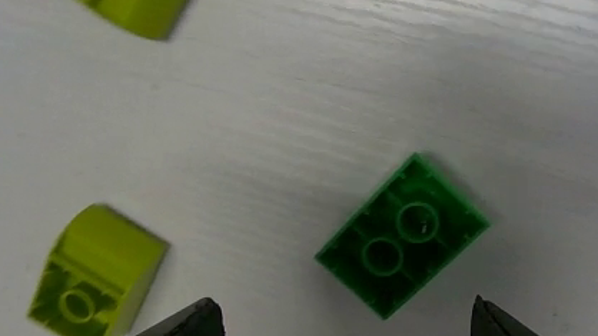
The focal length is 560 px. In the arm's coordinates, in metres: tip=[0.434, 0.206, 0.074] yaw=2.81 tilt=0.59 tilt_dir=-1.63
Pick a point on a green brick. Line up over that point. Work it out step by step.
Green brick: at (418, 222)
Spot straight below the gripper: (369, 270)
Error right in the picture ≈ 0.016 m
Error up in the picture ≈ 0.016 m
Picture right, in the arm's axes = (cos(yaw), sin(yaw)) = (cos(2.81), sin(2.81)) = (-0.946, 0.326)
Picture up, in the arm's axes = (-sin(yaw), cos(yaw)) = (-0.326, -0.946)
Move = error right × picture right + error up × picture up = 0.016 × (-0.946, 0.326) + 0.016 × (-0.326, -0.946) = (-0.020, -0.010) m
Target = tip + move = (0.434, 0.206) + (-0.020, -0.010) = (0.414, 0.196) m
Length of the move = √((-0.020)² + (-0.010)²) = 0.022 m
Already lined up (within 0.02 m)? 0.022 ≥ 0.02, so no
